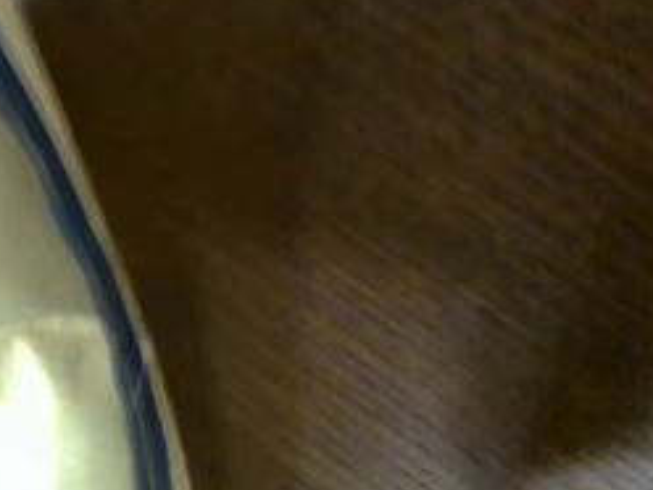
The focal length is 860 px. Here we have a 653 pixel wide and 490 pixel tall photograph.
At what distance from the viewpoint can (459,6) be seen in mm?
89

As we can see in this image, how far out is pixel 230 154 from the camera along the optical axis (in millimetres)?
101

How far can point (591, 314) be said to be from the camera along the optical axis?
3.72 inches

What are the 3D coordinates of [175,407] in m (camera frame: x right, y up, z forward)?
(-0.020, -0.022, 0.114)

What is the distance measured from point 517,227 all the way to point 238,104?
0.113ft

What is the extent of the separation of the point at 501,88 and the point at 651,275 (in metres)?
0.025

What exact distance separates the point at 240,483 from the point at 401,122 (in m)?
0.053

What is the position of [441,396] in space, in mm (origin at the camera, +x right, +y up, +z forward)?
(13, -18, 102)

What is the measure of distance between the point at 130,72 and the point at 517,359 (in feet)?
0.186

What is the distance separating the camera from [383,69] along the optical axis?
9.4 cm

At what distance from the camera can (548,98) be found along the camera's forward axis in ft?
0.294

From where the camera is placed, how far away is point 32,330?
9.9 cm

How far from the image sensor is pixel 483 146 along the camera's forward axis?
93 mm

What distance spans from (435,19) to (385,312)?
34 mm

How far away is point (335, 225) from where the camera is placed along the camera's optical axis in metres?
0.100

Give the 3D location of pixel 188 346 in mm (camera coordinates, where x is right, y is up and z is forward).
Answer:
(-18, -13, 111)

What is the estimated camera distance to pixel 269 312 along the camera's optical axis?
0.347 feet

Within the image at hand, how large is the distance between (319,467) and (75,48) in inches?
2.41
